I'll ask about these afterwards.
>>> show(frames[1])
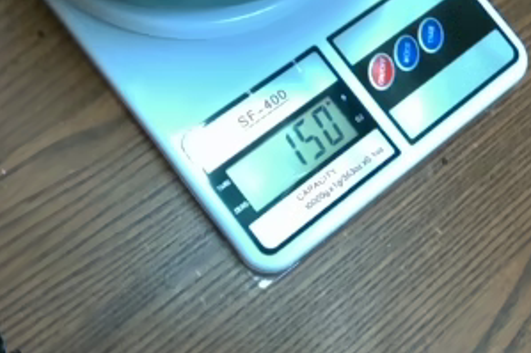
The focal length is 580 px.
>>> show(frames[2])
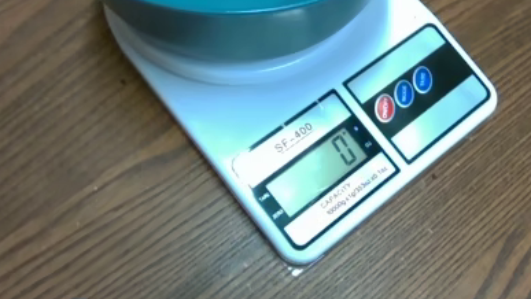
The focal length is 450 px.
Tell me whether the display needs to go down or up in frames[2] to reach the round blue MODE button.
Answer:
Up.
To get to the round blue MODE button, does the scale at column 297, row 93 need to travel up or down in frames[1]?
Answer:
Up.
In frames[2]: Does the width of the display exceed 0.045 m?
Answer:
No.
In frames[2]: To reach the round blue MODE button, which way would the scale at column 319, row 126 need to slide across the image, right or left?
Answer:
Right.
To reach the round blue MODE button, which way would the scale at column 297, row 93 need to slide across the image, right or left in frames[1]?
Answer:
Right.
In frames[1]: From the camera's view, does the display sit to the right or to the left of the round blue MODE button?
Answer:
Left.
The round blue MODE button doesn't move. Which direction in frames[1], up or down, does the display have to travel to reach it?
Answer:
Up.
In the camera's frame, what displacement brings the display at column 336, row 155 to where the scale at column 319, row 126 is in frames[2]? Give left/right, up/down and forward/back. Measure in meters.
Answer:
0.009 m left, 0.015 m up and 0.002 m forward.
